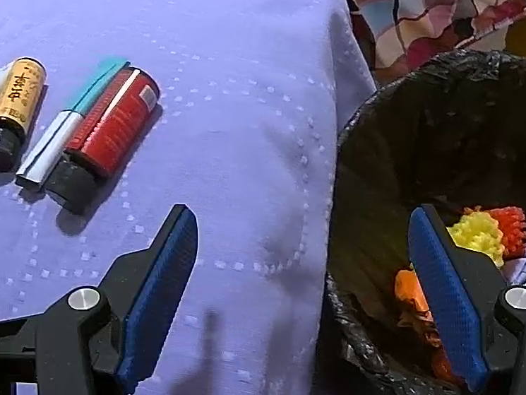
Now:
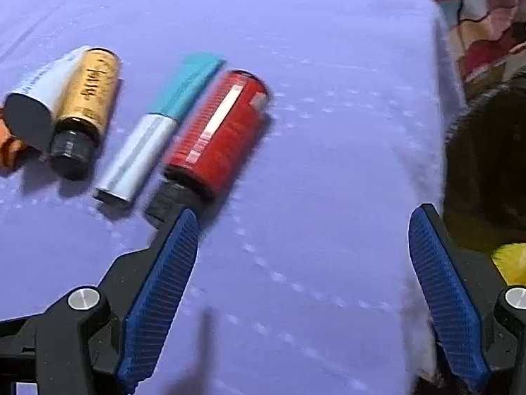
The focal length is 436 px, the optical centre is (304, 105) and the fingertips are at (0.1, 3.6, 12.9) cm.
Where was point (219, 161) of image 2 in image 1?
[109, 145]
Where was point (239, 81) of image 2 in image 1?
[130, 76]
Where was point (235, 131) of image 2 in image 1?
[123, 119]
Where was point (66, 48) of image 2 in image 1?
[4, 61]
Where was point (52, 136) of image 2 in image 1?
out of view
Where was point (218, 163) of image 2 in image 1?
[108, 147]
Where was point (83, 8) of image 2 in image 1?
[23, 25]
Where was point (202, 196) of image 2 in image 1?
[96, 176]
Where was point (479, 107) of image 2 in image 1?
[385, 95]
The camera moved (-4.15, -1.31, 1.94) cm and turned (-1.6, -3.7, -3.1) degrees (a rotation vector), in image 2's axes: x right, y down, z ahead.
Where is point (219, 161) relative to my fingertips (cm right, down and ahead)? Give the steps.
Same point in image 1: (109, 145)
Lens distortion: too large to triangulate
Depth: about 15.9 cm
Right of the camera = (x - centre x) * depth / focal length = (219 - 304) * 15.9 / 436 = -3.1 cm
Down from the camera = (y - centre y) * depth / focal length = (161 - 105) * 15.9 / 436 = 2.0 cm
From the fingertips = (right, down, depth) - fingertips = (-3.1, 2.0, 15.9) - (0.1, 3.6, 12.9) = (-3.2, -1.6, 3.0) cm
Between the fingers? no
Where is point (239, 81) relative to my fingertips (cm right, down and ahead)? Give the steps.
Same point in image 1: (130, 76)
Lens distortion: too large to triangulate
Depth: about 17.7 cm
Right of the camera = (x - centre x) * depth / focal length = (239 - 304) * 17.7 / 436 = -2.6 cm
Down from the camera = (y - centre y) * depth / focal length = (81 - 105) * 17.7 / 436 = -1.0 cm
From the fingertips = (right, down, depth) - fingertips = (-2.6, -1.0, 17.7) - (0.1, 3.6, 12.9) = (-2.7, -4.6, 4.8) cm
Between the fingers? no
